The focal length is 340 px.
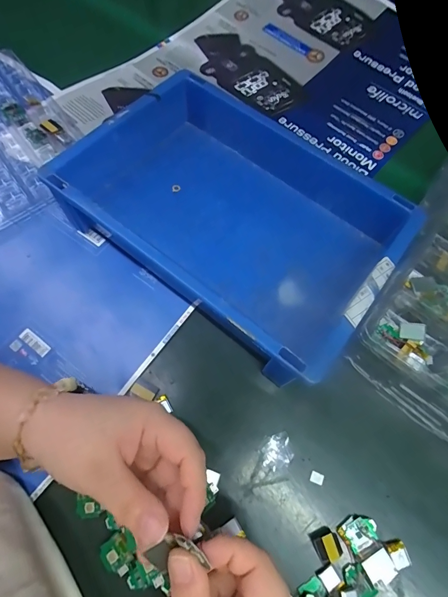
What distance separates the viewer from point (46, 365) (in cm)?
30.9

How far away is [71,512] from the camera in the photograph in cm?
26.6

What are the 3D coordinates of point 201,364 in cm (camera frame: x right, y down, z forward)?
(-2.1, 6.3, 31.8)

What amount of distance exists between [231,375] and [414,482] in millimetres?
179

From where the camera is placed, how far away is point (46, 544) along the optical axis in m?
0.249

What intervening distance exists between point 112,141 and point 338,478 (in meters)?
0.377

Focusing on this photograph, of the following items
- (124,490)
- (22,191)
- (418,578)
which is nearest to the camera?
(124,490)

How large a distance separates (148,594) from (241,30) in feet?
2.330

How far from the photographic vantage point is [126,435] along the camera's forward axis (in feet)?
0.700

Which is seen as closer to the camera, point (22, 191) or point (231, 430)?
point (231, 430)

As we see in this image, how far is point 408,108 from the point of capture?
1.545 ft

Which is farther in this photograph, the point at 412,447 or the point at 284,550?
the point at 412,447

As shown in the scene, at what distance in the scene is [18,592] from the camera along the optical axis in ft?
0.601

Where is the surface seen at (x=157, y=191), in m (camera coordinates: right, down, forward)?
(-0.072, -0.116, 0.364)

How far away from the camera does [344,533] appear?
267 millimetres

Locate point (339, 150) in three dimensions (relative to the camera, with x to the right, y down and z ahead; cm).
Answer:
(15.1, -19.3, 43.8)

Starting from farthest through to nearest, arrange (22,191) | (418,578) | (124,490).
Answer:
(22,191), (418,578), (124,490)

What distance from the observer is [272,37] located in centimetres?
52.7

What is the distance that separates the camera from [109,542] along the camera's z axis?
0.840 feet

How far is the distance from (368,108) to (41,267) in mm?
472

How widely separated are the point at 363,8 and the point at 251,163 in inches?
14.87

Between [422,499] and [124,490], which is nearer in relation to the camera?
[124,490]

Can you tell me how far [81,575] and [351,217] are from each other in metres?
0.405
